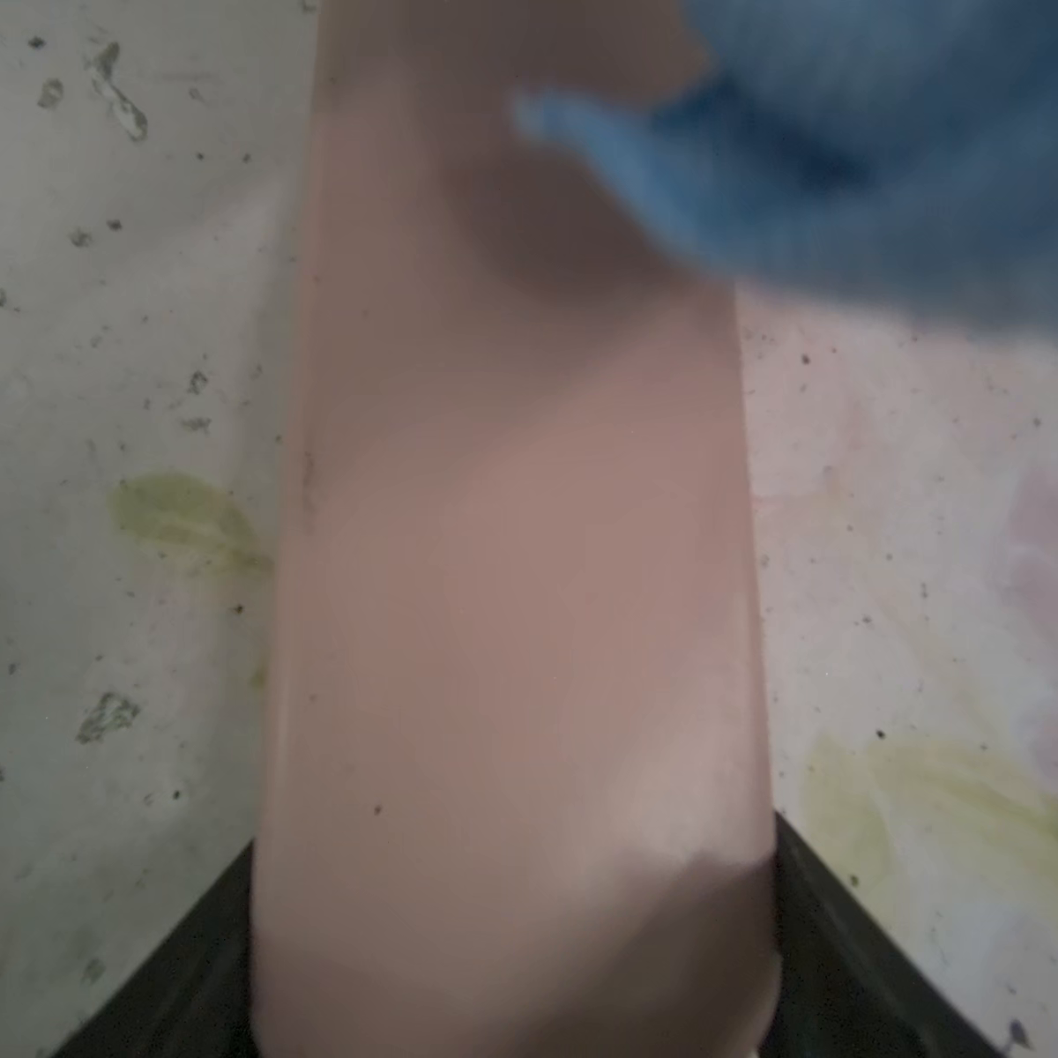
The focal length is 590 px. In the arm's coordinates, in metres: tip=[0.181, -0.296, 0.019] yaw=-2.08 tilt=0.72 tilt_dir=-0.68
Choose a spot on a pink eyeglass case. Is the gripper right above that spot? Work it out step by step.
Pink eyeglass case: at (509, 548)
Where the gripper would land: (519, 852)
Gap right in the picture: about -0.005 m
Gap up in the picture: about 0.042 m
Picture right, in the arm's axes = (cos(yaw), sin(yaw)) = (cos(-2.08), sin(-2.08)) = (-0.487, -0.873)
Picture up, in the arm's axes = (-sin(yaw), cos(yaw)) = (0.873, -0.487)
Move = gap right * picture right + gap up * picture up = -0.005 * (-0.487, -0.873) + 0.042 * (0.873, -0.487) = (0.039, -0.016) m
Target = tip + move = (0.181, -0.296) + (0.039, -0.016) = (0.220, -0.312) m
Length of the move = sqrt(0.039^2 + (-0.016)^2) = 0.042 m
Lined up (within 0.02 m)? 0.042 >= 0.02, so no
